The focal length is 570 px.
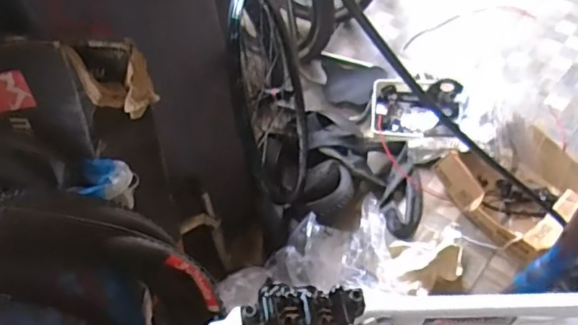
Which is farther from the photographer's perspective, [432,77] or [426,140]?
[432,77]

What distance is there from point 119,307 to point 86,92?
35.5 centimetres

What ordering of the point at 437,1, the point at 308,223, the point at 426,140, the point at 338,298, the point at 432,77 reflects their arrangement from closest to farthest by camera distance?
1. the point at 338,298
2. the point at 308,223
3. the point at 426,140
4. the point at 432,77
5. the point at 437,1

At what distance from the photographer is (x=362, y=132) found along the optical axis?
183.9cm

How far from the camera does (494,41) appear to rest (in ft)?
6.748

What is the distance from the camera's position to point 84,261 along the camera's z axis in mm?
871

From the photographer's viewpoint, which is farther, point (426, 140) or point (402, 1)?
point (402, 1)

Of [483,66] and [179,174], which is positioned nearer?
[179,174]

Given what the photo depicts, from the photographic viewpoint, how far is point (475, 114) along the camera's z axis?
167.2cm

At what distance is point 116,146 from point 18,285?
273 mm

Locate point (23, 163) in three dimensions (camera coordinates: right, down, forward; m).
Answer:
(-0.448, 0.002, 0.958)

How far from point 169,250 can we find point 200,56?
426mm

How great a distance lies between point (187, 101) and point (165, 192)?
197mm

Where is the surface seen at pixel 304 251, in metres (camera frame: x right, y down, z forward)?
(0.037, 0.219, 1.416)

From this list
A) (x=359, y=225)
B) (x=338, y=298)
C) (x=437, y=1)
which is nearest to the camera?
(x=338, y=298)

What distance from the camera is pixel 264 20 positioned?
1.559 metres

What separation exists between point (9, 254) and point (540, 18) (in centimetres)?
207.5

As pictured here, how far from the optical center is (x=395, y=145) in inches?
70.38

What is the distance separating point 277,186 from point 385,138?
0.402 meters

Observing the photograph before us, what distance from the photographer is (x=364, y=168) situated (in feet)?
5.780

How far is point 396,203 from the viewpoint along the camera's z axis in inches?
67.24

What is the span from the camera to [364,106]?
195.6cm

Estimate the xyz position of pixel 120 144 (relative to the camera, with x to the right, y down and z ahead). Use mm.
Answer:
(-291, -31, 981)
